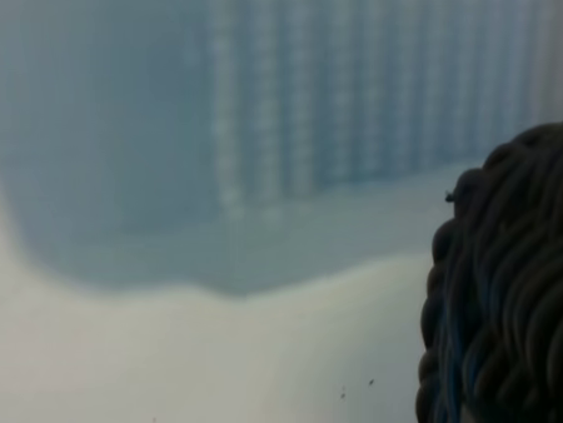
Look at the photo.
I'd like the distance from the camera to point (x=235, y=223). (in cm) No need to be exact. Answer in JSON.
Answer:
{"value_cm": 18}
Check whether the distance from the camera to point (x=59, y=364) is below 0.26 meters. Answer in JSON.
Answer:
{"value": true}
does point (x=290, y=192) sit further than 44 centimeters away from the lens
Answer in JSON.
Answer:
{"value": false}
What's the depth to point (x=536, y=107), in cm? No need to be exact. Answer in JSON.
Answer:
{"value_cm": 21}
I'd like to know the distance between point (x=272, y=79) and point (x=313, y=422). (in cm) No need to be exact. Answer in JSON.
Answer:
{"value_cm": 13}
